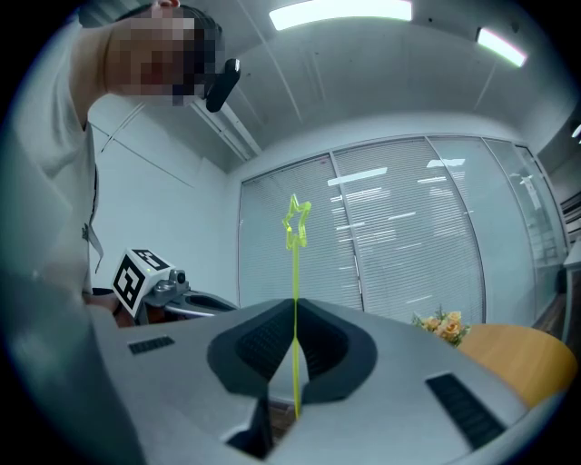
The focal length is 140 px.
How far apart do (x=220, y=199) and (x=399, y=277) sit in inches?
76.00

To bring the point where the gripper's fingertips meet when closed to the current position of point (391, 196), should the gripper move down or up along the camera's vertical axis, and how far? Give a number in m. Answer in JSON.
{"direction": "up", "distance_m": 0.332}

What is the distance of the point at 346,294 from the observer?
90.4 centimetres

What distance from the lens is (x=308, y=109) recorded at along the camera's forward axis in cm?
153.7

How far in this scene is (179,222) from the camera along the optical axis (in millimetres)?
1031

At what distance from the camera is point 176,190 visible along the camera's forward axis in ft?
3.43

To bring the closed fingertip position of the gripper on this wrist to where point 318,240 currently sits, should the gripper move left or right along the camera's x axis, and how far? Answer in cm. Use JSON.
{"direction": "right", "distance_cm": 21.4}

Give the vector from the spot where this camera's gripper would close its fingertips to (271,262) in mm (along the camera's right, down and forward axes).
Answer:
(-167, 222, 1050)

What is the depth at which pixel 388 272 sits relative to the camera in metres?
0.84

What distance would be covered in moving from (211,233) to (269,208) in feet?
2.22

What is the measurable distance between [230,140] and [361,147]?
141.2cm

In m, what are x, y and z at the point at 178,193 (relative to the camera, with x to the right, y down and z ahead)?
(-1.077, -0.352, 1.058)

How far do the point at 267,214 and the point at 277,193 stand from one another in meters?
0.23

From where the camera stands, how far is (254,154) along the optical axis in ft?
5.29

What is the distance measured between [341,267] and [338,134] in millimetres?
1330

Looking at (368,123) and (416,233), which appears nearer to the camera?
(416,233)

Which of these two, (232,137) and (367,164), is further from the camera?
(232,137)

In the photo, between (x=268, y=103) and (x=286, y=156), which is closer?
(x=286, y=156)

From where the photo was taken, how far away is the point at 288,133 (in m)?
1.51

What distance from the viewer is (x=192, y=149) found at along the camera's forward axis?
1.25 metres

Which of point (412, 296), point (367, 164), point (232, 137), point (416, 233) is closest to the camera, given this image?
point (412, 296)

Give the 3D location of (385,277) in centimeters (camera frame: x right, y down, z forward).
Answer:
(65.8, 32.8, 83.5)

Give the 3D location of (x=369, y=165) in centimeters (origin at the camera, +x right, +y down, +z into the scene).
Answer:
(69.7, -59.4, 108.3)

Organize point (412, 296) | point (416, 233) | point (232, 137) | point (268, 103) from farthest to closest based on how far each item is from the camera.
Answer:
point (268, 103) > point (232, 137) > point (416, 233) > point (412, 296)

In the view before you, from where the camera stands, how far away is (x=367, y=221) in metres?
0.98

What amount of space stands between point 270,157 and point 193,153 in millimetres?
906

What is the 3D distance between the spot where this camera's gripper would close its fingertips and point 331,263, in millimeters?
957
